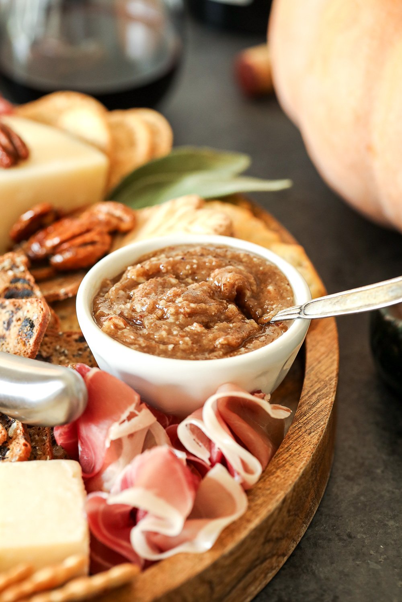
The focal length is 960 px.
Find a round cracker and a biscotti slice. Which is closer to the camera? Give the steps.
Round cracker: at (72, 116), depth ≈ 51.4 cm
Biscotti slice: at (66, 349), depth ≈ 38.8 cm
Depths: 38.8 < 51.4
Closer to the camera: biscotti slice
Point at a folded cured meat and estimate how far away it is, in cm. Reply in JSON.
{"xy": [164, 507], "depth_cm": 31.1}
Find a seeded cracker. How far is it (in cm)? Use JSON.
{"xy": [178, 220], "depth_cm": 43.2}
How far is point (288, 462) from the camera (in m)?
0.331
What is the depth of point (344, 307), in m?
0.343
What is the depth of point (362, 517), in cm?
35.5
